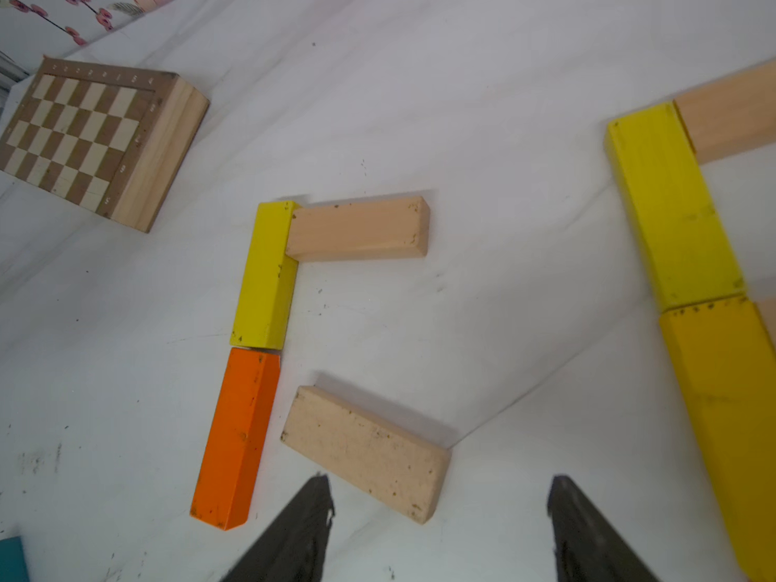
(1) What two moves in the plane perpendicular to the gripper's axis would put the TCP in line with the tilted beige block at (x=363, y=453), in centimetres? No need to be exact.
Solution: Left: 4 centimetres; down: 5 centimetres
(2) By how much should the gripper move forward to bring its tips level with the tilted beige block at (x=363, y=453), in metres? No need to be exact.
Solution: 0.06 metres
